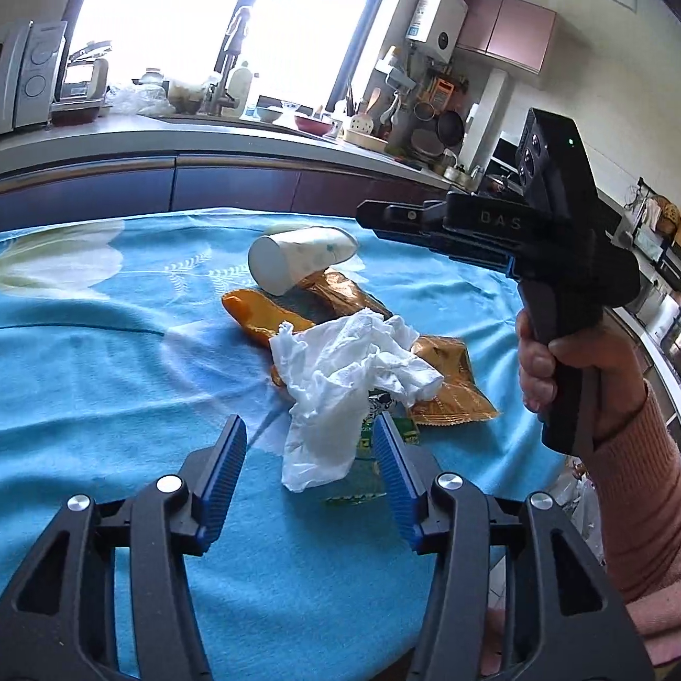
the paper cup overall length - 92 mm.
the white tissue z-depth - 162 mm.
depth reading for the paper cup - 257 mm.
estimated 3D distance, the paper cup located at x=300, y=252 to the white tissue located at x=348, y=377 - 134 mm.
